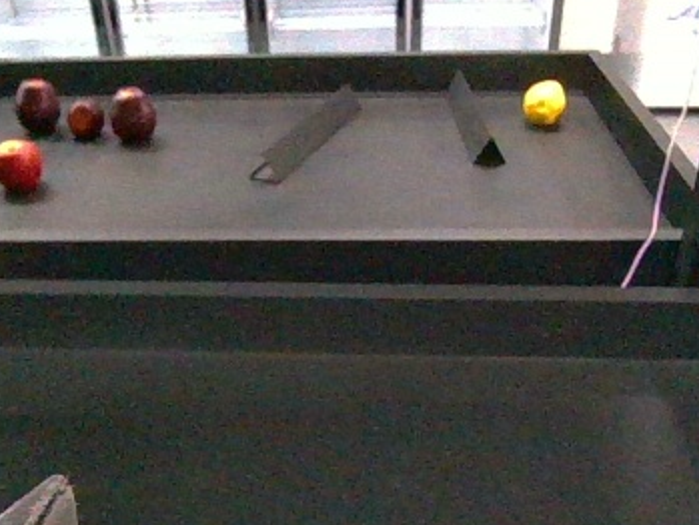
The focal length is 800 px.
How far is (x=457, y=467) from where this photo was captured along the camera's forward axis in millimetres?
672

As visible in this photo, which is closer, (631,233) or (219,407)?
(219,407)

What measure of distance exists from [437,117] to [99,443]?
36.78 inches

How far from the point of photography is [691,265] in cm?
84.0

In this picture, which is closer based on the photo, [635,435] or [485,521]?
[485,521]

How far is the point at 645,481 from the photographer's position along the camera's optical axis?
65.7 centimetres

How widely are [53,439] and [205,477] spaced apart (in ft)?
0.508

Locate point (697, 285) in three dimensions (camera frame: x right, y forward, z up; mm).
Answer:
(366, 843, -25)

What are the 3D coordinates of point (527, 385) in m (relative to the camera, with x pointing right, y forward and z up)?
(0.173, 0.770, -0.120)

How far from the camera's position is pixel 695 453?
68.6cm

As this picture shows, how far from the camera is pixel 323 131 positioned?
1362 millimetres

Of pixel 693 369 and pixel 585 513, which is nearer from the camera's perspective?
pixel 585 513

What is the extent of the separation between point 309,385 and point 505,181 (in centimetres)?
54.7

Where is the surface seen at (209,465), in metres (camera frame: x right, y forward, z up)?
(-0.122, 0.678, -0.176)

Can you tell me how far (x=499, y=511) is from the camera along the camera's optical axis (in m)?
0.627

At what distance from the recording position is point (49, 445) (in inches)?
27.59

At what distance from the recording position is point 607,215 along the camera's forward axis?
3.539 feet

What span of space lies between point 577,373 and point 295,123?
31.51 inches

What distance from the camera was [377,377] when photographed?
78.5 cm

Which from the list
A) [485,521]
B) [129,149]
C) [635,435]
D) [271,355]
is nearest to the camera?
[485,521]

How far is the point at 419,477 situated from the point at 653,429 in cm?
22.4

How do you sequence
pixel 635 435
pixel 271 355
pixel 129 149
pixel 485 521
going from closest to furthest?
pixel 485 521 < pixel 635 435 < pixel 271 355 < pixel 129 149

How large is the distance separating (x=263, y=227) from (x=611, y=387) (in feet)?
1.664
